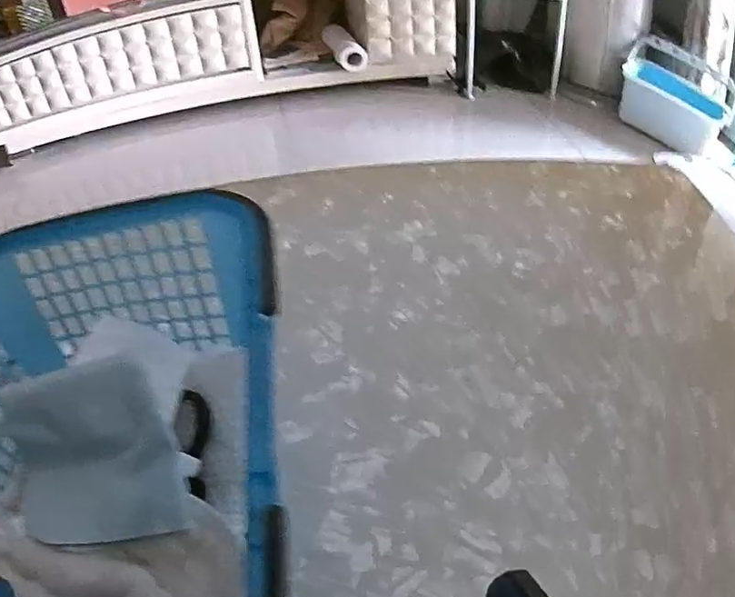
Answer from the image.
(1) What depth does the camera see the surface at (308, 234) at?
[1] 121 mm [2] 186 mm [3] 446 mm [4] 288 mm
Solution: [3]
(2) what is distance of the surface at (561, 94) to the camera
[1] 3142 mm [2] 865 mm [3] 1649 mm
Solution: [3]
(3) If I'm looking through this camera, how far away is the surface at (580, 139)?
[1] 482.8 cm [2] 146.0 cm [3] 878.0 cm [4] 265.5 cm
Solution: [2]
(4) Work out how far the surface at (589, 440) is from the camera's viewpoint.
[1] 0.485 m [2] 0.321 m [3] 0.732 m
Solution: [2]
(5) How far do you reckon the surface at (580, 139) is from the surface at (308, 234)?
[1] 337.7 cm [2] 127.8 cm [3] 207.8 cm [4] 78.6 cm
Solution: [2]
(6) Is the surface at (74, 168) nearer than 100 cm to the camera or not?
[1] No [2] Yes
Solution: [1]
